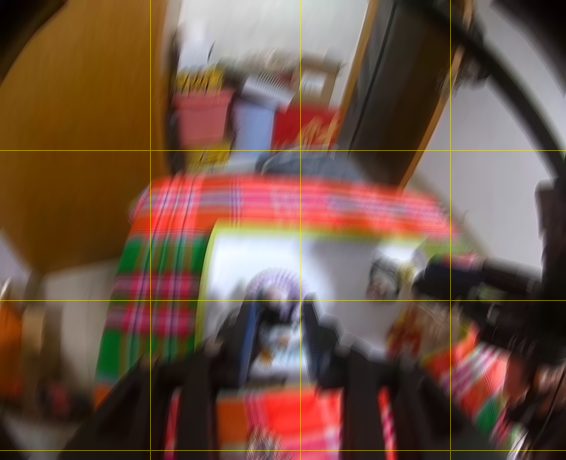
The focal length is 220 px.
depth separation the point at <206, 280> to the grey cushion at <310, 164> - 65 centimetres
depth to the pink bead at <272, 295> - 17 centimetres
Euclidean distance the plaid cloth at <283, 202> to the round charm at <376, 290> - 17 centimetres
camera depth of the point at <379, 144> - 175 centimetres
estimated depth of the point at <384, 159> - 181 centimetres
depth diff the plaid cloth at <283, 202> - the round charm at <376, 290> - 8 centimetres
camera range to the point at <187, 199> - 27 centimetres
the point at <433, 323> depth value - 18 centimetres
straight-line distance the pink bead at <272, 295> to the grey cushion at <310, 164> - 76 centimetres
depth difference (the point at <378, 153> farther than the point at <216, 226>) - 164 centimetres
